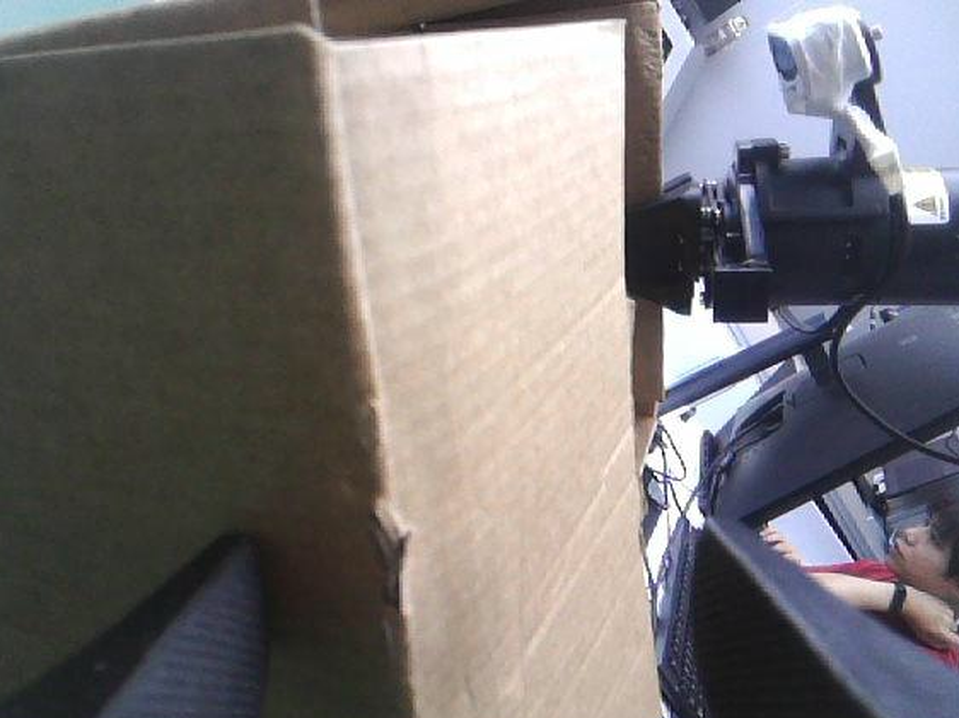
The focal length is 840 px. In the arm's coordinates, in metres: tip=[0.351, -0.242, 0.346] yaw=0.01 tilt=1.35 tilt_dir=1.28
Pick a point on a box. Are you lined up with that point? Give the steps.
Box: pixel (282, 282)
Where the gripper would land if lowered straight down: (450, 603)
Gap right in the picture ≈ -0.050 m
Gap up in the picture ≈ 0.014 m
Picture right, in the arm's axes = (cos(yaw), sin(yaw)) = (cos(0.01), sin(0.01)) = (1.000, 0.010)
Picture up, in the arm's axes = (-sin(yaw), cos(yaw)) = (-0.010, 1.000)
Move = gap right × picture right + gap up × picture up = -0.050 × (1.000, 0.010) + 0.014 × (-0.010, 1.000) = (-0.050, 0.013) m
Goal = tip + move = (0.351, -0.242) + (-0.050, 0.013) = (0.301, -0.229) m
Length of the move = √((-0.050)² + 0.013²) = 0.052 m
Lined up (within 0.02 m)? 0.052 ≥ 0.02, so no
